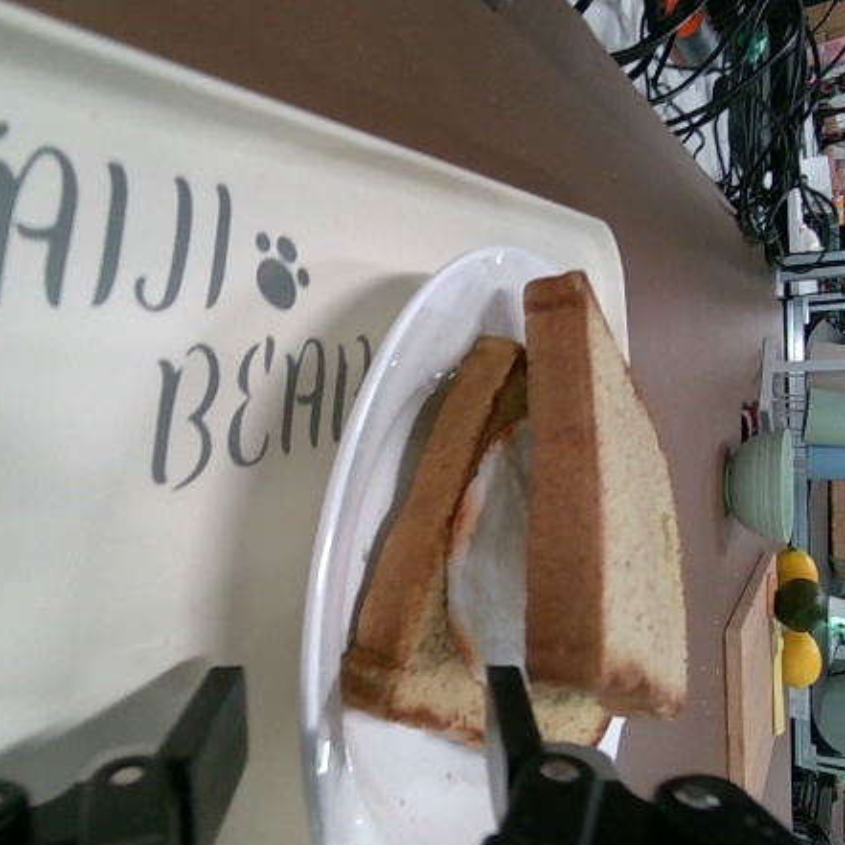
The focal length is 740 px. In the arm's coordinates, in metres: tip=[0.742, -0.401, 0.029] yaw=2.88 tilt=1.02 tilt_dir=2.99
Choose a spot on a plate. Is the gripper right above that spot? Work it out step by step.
Plate: at (332, 616)
Where the gripper would land: (329, 695)
Error right in the picture ≈ 0.006 m
Error up in the picture ≈ 0.017 m
Picture right, in the arm's axes = (cos(yaw), sin(yaw)) = (cos(2.88), sin(2.88)) = (-0.966, 0.259)
Picture up, in the arm's axes = (-sin(yaw), cos(yaw)) = (-0.259, -0.966)
Move = error right × picture right + error up × picture up = 0.006 × (-0.966, 0.259) + 0.017 × (-0.259, -0.966) = (-0.010, -0.015) m
New position = tip + move = (0.742, -0.401) + (-0.010, -0.015) = (0.732, -0.416) m
Length of the move = √((-0.010)² + (-0.015)²) = 0.018 m
Lined up (within 0.02 m)? 0.018 < 0.02, so yes
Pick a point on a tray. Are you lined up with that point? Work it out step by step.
Tray: at (20, 529)
Where the gripper would land: (329, 695)
Error right in the picture ≈ -0.058 m
Error up in the picture ≈ 0.045 m
Picture right, in the arm's axes = (cos(yaw), sin(yaw)) = (cos(2.88), sin(2.88)) = (-0.966, 0.259)
Picture up, in the arm's axes = (-sin(yaw), cos(yaw)) = (-0.259, -0.966)
Move = error right × picture right + error up × picture up = -0.058 × (-0.966, 0.259) + 0.045 × (-0.259, -0.966) = (0.044, -0.058) m
New position = tip + move = (0.742, -0.401) + (0.044, -0.058) = (0.786, -0.459) m
Length of the move = √(0.044² + (-0.058)²) = 0.073 m
Lined up (within 0.02 m)? 0.073 ≥ 0.02, so no
